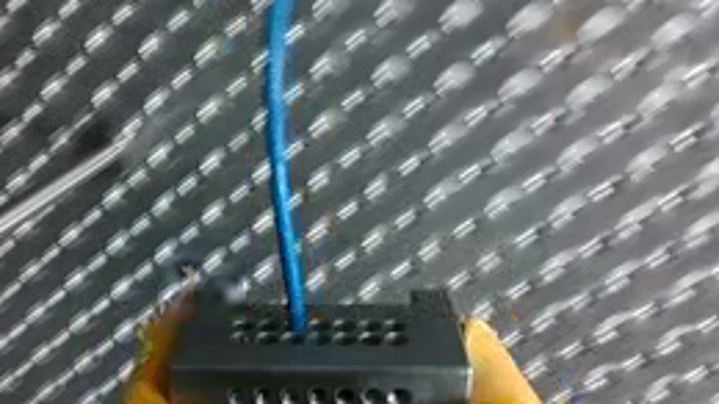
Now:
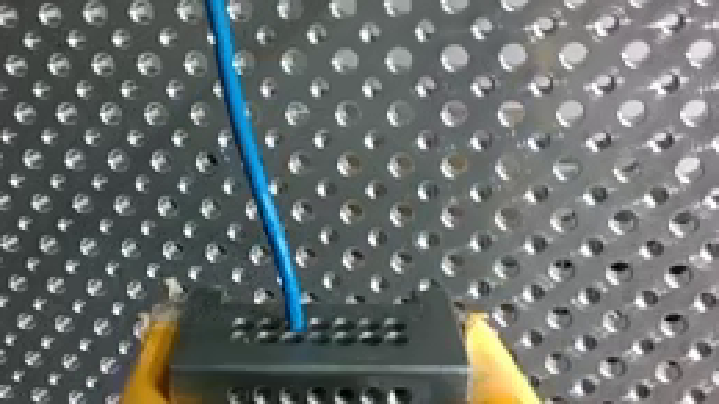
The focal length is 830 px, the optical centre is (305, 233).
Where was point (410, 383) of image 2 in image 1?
moved
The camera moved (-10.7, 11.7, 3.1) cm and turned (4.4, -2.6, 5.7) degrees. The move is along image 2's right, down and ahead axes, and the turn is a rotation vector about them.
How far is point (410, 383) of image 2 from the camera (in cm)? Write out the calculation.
In image 1: it moved, so can't triangulate
Estimated depth: about 11.1 cm
